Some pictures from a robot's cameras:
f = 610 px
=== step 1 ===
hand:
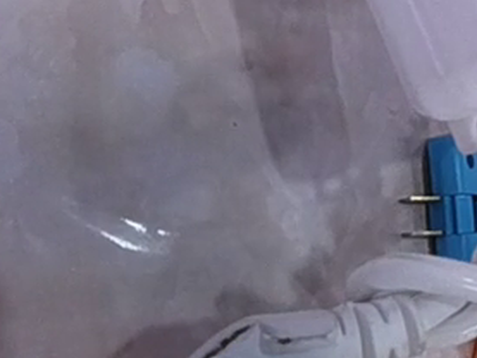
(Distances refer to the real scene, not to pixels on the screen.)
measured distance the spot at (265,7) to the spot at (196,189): 6.5 centimetres
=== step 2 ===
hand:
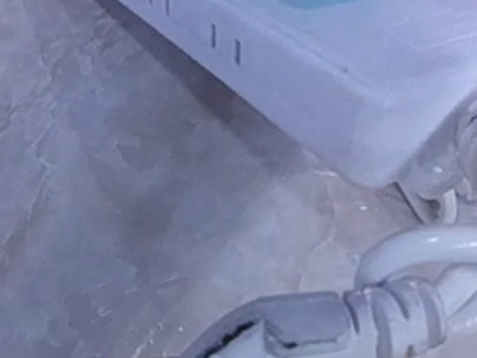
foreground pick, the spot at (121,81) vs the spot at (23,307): The spot at (23,307)
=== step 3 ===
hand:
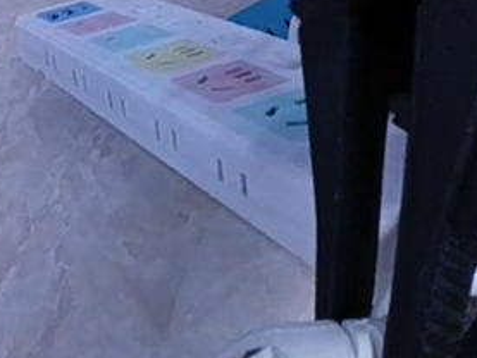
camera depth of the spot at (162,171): 35.2 centimetres
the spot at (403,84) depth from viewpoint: 11.7 centimetres
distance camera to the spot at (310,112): 11.8 centimetres
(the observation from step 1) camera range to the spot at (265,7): 18.7 centimetres
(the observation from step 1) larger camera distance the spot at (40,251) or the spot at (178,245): The spot at (178,245)
